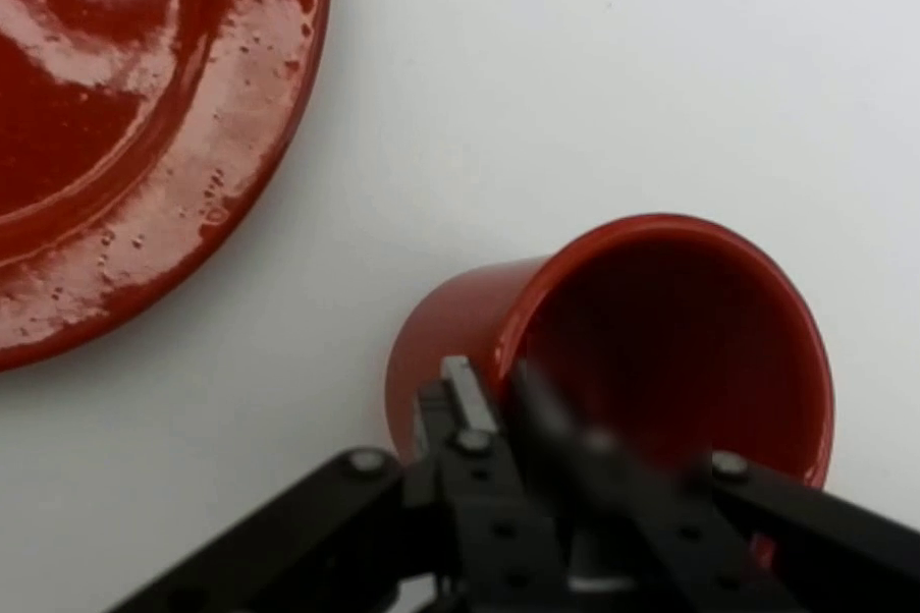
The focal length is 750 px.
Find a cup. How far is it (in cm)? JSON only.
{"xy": [658, 317], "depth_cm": 22.6}
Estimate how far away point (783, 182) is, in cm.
26.2
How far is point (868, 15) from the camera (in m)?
0.26
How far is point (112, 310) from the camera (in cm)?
24.0
